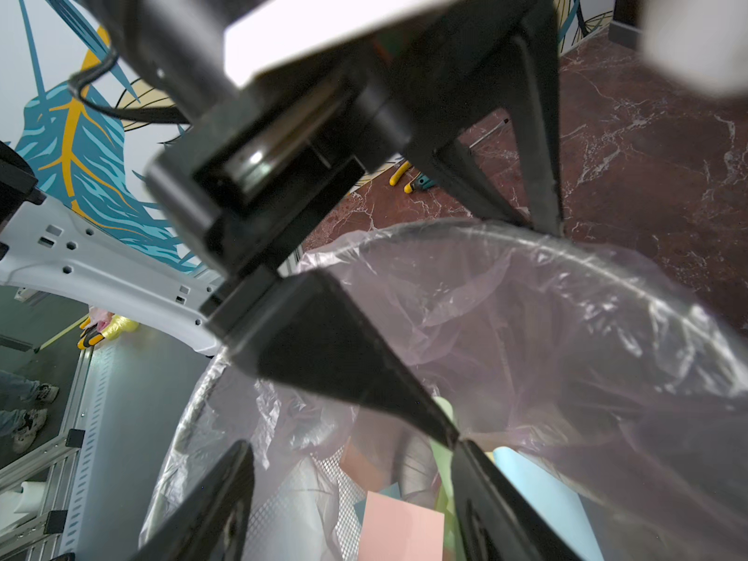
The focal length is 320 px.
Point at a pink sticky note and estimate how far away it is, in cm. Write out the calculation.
Pixel: (400, 527)
Edges: (362, 526), (444, 530)
Apparent size = √((444 − 362)² + (530 − 526)²) = 82 px
Actual size ≈ 5.3 cm
Depth = focal length × actual size / apparent size = 320 × 5.3 / 82 = 20.7 cm
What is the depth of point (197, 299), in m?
0.32
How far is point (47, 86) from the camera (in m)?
0.42
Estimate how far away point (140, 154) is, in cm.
51.5
